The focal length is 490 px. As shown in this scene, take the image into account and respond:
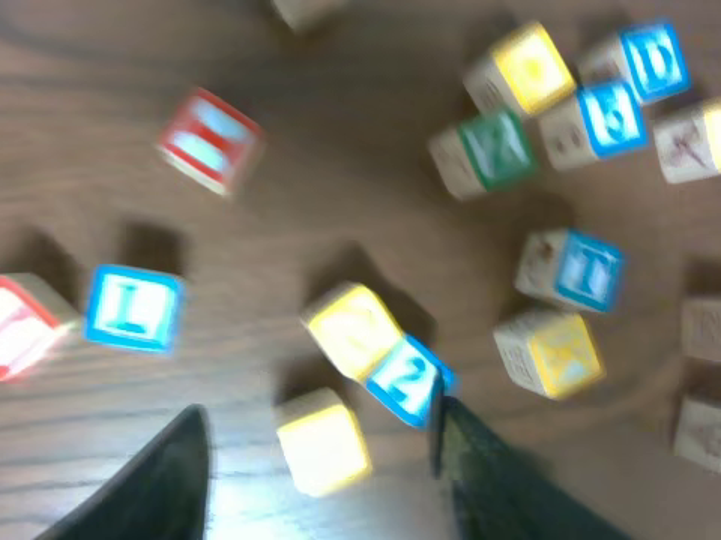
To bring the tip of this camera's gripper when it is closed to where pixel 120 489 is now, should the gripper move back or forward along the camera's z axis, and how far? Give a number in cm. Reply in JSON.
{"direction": "back", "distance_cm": 3.2}

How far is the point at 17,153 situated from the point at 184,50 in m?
0.087

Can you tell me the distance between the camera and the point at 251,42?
0.738ft

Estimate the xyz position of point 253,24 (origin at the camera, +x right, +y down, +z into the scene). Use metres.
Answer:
(-0.051, -0.116, 0.225)

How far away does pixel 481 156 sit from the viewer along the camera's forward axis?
222 mm

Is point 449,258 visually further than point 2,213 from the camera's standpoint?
Yes

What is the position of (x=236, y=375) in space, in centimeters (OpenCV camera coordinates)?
(-5.8, 4.9, 22.3)

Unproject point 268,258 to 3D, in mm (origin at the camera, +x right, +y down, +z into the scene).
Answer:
(-44, -5, 227)

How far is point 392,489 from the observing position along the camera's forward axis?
0.797 feet

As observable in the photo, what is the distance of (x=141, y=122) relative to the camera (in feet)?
0.695

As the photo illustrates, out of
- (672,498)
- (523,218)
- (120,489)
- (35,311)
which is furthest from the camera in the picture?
(672,498)

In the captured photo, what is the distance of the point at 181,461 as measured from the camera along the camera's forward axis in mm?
71

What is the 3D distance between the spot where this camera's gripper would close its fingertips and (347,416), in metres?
0.114

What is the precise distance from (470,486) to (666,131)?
26.4 cm

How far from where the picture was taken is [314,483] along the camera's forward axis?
0.661 feet

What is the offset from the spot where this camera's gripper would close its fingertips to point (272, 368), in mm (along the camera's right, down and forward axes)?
(-32, 12, 133)

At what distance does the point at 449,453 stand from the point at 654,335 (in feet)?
0.787

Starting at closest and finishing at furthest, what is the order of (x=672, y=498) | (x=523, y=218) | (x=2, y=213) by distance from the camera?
(x=2, y=213) → (x=523, y=218) → (x=672, y=498)

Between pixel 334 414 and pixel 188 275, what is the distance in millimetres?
90

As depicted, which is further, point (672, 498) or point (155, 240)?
point (672, 498)

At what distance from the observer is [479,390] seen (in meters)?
0.255

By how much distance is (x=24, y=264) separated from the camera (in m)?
0.199

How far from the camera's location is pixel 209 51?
0.721ft

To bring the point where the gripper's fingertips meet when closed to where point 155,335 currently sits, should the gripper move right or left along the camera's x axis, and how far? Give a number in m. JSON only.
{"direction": "left", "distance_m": 0.071}

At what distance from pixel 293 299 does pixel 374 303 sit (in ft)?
0.142

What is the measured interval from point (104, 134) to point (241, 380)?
128 millimetres
